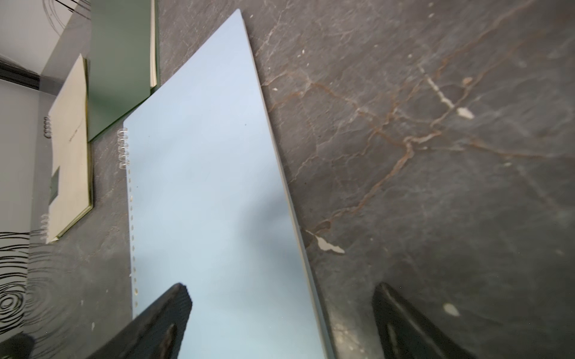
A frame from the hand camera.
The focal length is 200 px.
**Treating the image as a 2D array with row 0 at the bottom, is the cream notebook @ <70, 186> in a higher-numbered row than the dark green notebook @ <120, 84>?**
no

**When the dark green notebook @ <120, 84> is dragged toward the photo's centre, which side of it trails, right or left?**
left

